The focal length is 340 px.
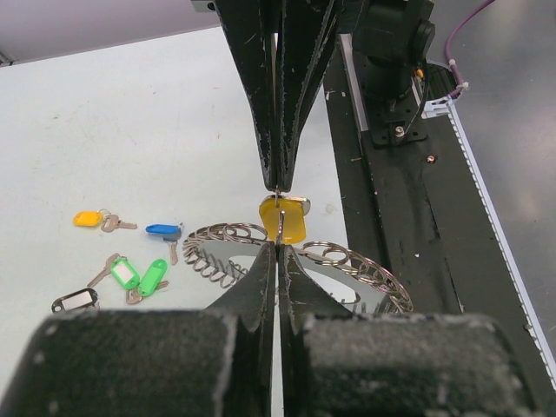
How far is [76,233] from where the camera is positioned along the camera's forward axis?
0.47 meters

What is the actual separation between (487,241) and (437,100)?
0.21 metres

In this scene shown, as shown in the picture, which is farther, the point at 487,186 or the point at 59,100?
the point at 59,100

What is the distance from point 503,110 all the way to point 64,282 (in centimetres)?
61.8

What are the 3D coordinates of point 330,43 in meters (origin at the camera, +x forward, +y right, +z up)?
(0.145, 0.021, 0.072)

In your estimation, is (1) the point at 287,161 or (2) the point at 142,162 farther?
(2) the point at 142,162

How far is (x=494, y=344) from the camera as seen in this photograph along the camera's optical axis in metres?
0.03

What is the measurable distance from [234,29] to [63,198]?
1.615 feet

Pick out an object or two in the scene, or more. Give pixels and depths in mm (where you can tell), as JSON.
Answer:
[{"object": "yellow-headed key", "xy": [281, 218], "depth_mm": 164}, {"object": "keyring", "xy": [365, 269]}]

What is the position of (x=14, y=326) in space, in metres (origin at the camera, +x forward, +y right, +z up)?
(0.415, -0.329, -0.142)

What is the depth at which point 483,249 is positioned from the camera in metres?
0.37

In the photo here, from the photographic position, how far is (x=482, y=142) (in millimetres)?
431

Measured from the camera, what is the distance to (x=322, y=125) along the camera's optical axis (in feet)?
1.60

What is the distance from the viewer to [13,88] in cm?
64.6

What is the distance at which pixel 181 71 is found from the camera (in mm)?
591

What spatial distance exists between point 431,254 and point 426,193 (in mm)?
79

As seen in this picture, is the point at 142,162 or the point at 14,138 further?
the point at 14,138

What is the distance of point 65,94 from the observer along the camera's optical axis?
612mm
